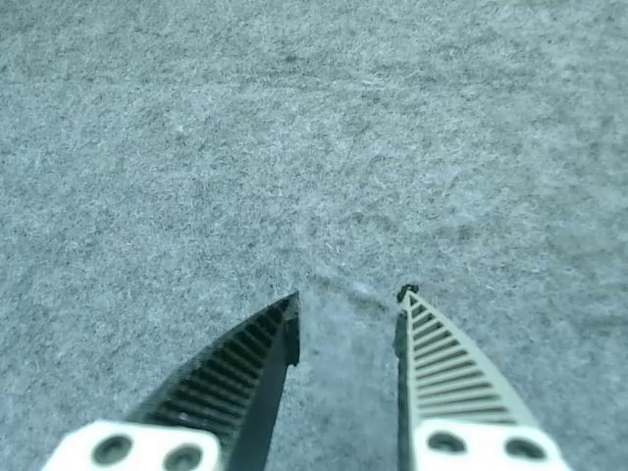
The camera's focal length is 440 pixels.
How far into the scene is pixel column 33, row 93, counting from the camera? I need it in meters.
0.26 meters

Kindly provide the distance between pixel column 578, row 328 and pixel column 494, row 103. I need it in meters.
0.09 meters

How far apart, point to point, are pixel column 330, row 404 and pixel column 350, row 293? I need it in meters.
0.04 meters

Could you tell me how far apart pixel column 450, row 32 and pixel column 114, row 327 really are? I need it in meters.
0.19 meters

